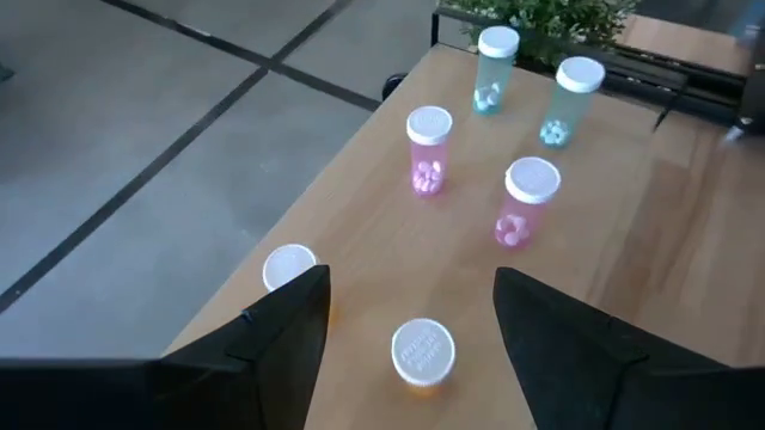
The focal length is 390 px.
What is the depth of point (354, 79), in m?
1.849
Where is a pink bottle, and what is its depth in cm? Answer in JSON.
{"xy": [532, 177], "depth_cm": 20.0}
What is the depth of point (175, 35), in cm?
217.4
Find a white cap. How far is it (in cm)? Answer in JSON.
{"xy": [423, 342], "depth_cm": 16.1}
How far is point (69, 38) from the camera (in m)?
2.204
